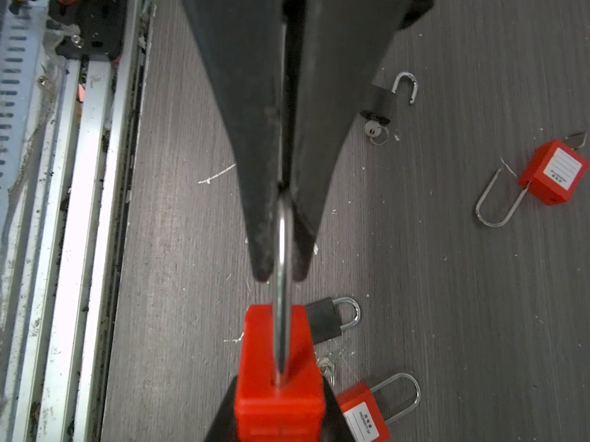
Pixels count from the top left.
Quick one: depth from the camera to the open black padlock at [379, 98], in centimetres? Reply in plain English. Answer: Somewhere near 29.3 centimetres.
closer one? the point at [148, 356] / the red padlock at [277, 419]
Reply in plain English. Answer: The red padlock at [277, 419] is closest.
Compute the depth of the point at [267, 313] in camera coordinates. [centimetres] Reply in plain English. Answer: It's about 9.2 centimetres away.
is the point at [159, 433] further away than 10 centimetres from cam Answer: yes
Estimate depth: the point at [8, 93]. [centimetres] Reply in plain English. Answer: Roughly 26.4 centimetres from the viewpoint.
